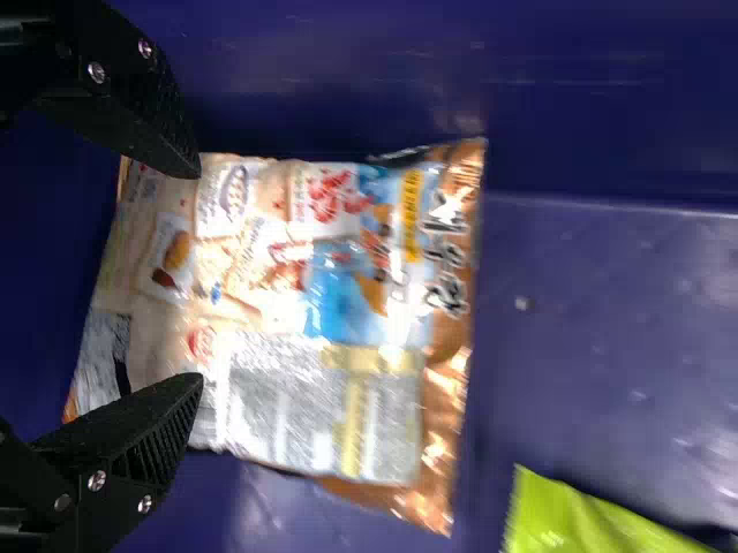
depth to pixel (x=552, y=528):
17 centimeters
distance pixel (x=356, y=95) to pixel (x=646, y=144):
12 centimeters
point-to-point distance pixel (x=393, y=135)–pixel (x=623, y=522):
19 centimeters
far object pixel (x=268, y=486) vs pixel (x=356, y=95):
pixel (x=268, y=486)
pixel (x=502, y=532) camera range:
21 centimeters
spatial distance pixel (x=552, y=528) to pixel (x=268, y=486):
15 centimeters
